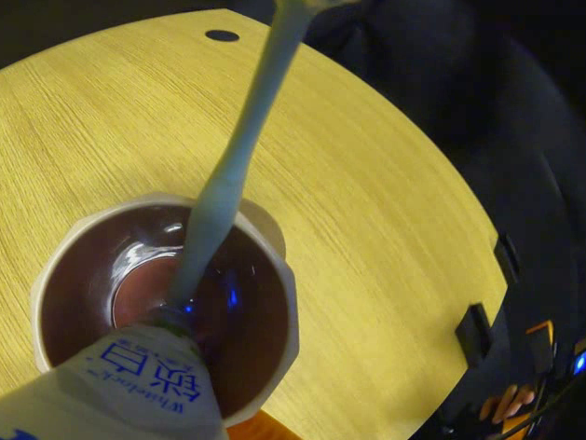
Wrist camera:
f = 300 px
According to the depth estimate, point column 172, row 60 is 0.330 m from the camera.
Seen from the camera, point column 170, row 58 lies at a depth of 0.330 m.
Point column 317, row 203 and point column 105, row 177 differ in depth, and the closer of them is point column 105, row 177.
